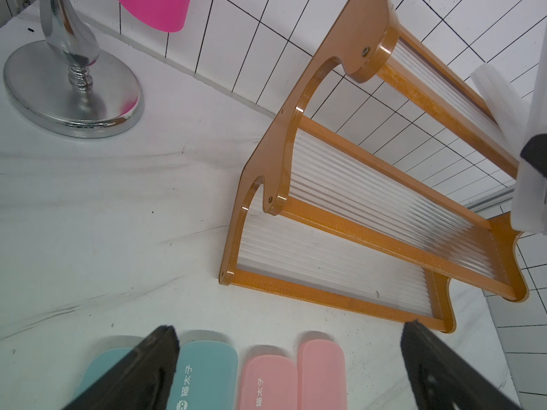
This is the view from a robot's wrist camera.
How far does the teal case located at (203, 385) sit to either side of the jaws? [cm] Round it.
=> Left: 8 cm
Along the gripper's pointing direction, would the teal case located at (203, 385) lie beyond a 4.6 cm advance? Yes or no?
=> Yes
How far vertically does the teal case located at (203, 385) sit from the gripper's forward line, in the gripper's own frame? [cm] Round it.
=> Down: 20 cm
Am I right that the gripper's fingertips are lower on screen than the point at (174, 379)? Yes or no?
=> No
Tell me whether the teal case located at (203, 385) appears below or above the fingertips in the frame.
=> Below
